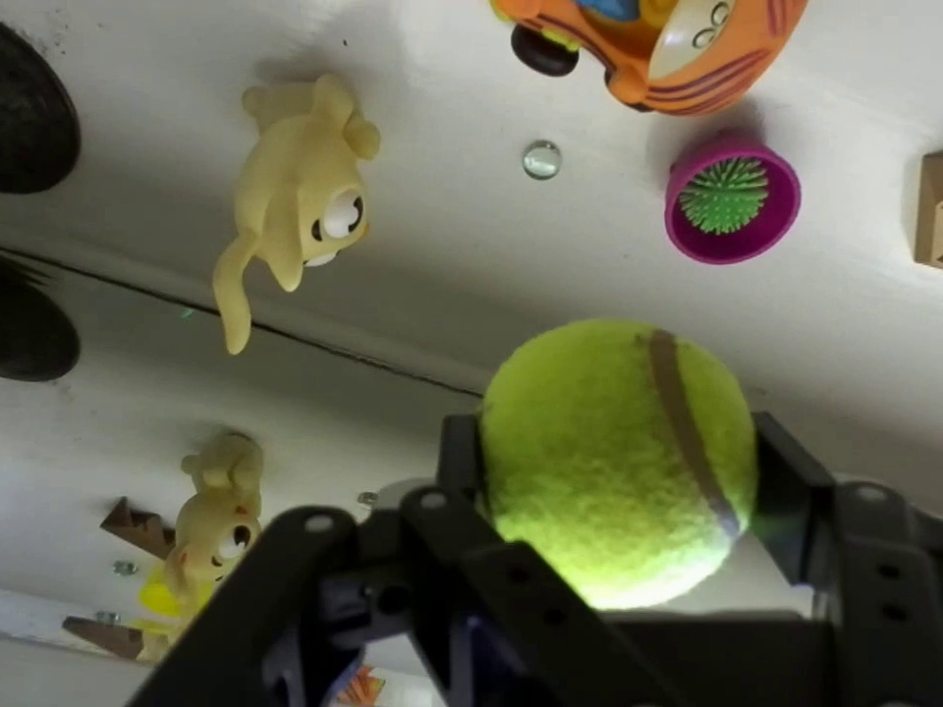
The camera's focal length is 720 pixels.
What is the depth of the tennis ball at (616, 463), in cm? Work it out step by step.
True size ≈ 5.4 cm
Edge pixels: (484, 470), (756, 456)
Size in the image = √((756 - 484)² + (470 - 456)²) = 272 px
Distance from the camera = focal length · true size / size in the image = 720 · 5.4 / 272 = 14.3 cm
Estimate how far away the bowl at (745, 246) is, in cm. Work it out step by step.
True size ≈ 6.1 cm
Edge pixels: (676, 161), (777, 241)
Size in the image = √((777 - 676)² + (241 - 161)²) = 129 px
Distance from the camera = focal length · true size / size in the image = 720 · 6.1 / 129 = 34.0 cm
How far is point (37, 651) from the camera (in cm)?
26.4
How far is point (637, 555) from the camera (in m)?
0.13
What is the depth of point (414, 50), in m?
0.32
